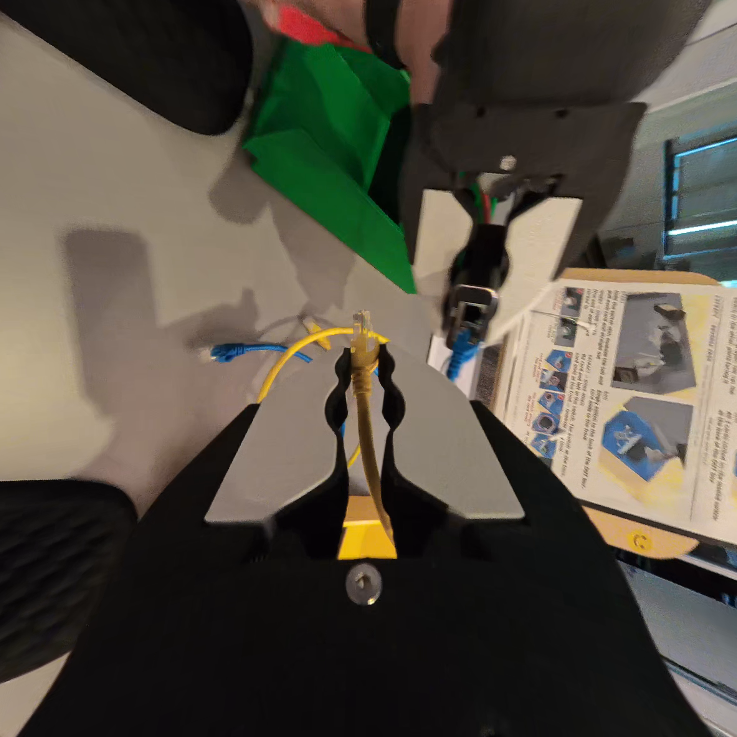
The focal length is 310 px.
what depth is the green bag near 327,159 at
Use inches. 9.4 inches
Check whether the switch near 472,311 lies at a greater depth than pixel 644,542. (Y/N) N
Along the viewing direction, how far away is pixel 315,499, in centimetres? 6.8 centimetres
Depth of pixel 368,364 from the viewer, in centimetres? 13.4 centimetres
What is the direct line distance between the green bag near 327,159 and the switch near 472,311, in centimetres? 17.2 centimetres
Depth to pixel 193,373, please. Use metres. 0.277 metres
